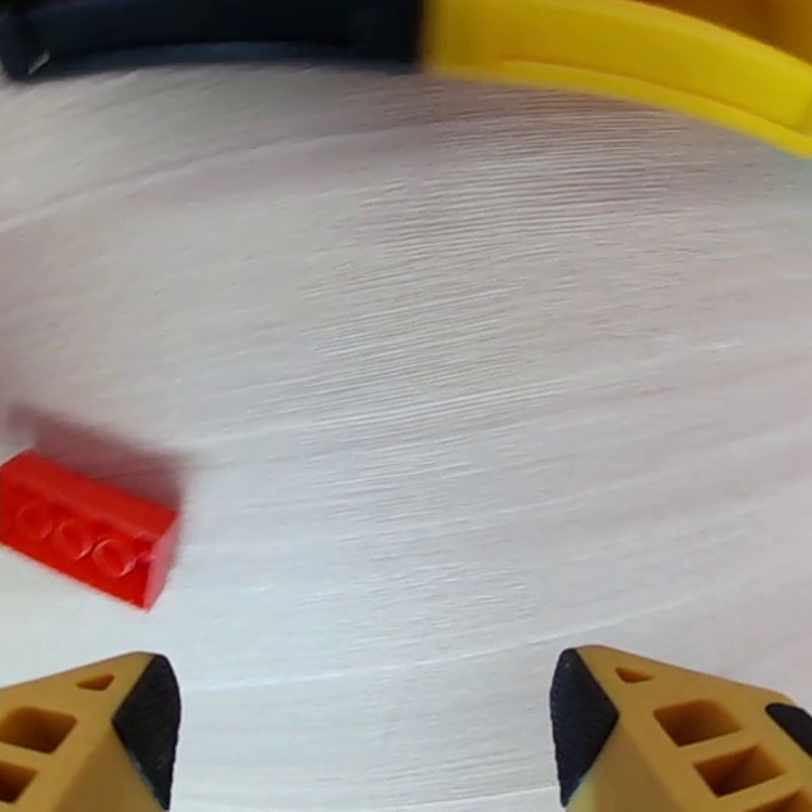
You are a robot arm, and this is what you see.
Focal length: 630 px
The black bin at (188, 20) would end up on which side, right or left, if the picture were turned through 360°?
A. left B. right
A. left
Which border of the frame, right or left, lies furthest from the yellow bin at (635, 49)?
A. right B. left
B. left
